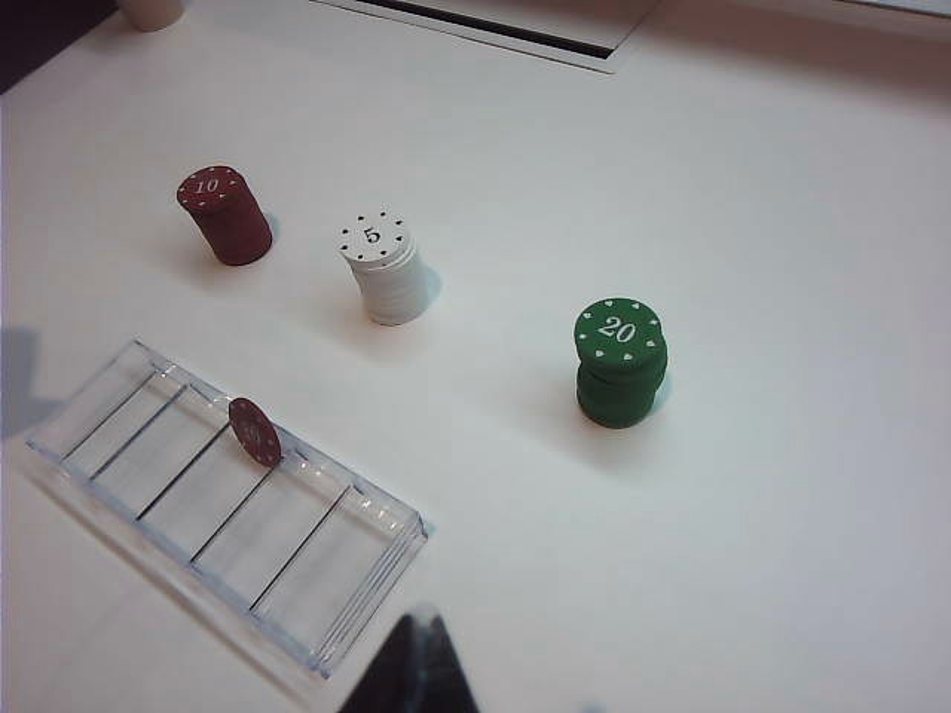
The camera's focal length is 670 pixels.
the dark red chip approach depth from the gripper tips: 7.9 inches
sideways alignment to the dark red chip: left 4.3 inches
